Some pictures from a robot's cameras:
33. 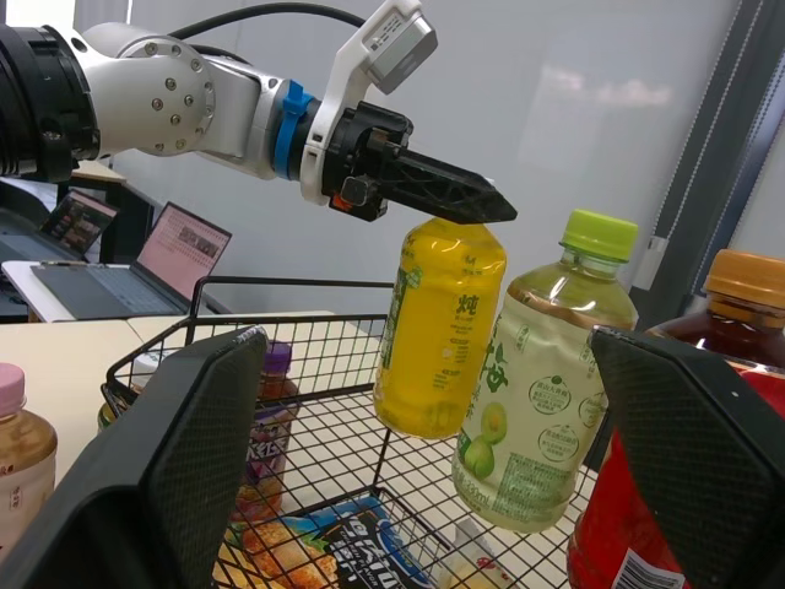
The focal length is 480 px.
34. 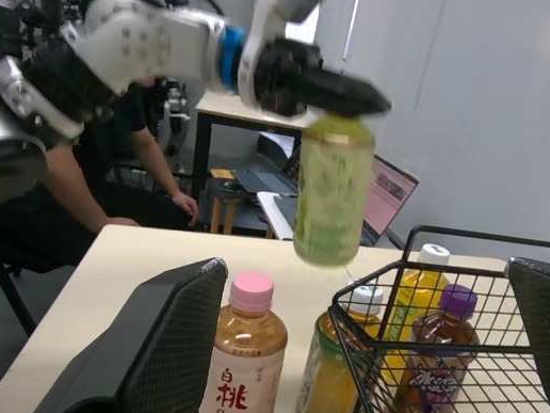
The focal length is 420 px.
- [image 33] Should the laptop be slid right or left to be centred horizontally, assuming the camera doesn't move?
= right
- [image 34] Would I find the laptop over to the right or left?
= right
